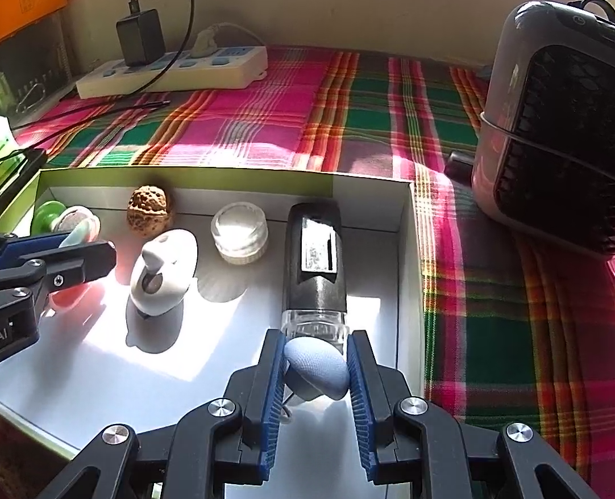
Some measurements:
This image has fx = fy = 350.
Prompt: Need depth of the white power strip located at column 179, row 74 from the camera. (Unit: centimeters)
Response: 31.8cm

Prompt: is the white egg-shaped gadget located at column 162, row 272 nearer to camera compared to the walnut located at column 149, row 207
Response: yes

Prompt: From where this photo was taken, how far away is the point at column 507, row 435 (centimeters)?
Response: 6.1cm

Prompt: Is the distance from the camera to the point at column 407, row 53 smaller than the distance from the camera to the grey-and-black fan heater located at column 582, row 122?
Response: no

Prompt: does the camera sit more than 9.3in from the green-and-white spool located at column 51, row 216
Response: no

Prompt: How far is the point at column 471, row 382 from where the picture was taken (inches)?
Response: 5.0in

